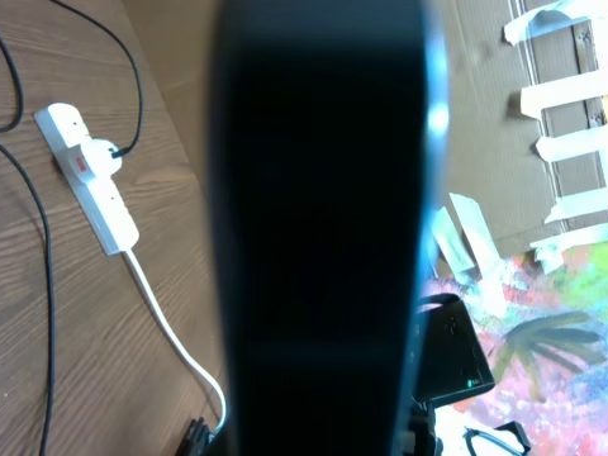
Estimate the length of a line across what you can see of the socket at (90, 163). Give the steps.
Real span ≈ 20.6 cm
Edge pixels: (59, 103), (133, 244)
Span in pixels = sqrt((133 - 59)^2 + (244 - 103)^2) = 159 px
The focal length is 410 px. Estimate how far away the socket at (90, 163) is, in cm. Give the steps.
Distance from the camera = focal length * real span / span in pixels = 410 * 20.6 / 159 = 53.1 cm
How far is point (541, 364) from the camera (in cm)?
103.4
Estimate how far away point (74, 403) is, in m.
0.44
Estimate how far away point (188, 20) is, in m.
0.86
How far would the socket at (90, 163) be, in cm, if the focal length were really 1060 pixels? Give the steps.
Distance from the camera = focal length * real span / span in pixels = 1060 * 20.6 / 159 = 137.3 cm
